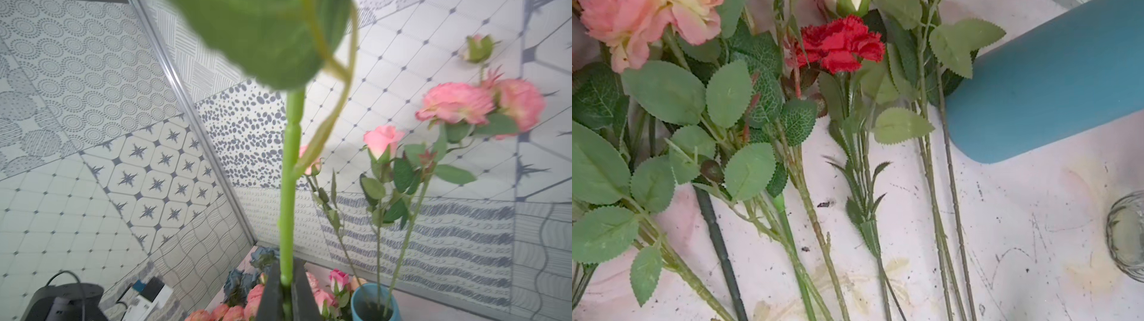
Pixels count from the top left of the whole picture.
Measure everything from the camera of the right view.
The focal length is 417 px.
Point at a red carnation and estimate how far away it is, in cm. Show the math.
Location: (841, 43)
Opposite edges: (797, 57), (880, 36)
Span in the image = √((880 - 797)² + (57 - 36)²) = 86 px
True span ≈ 6.4 cm
Distance = focal length × true span / span in the image = 417 × 6.4 / 86 = 31.0 cm
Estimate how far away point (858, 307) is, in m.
0.348
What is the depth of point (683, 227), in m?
0.296
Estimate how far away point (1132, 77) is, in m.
0.276
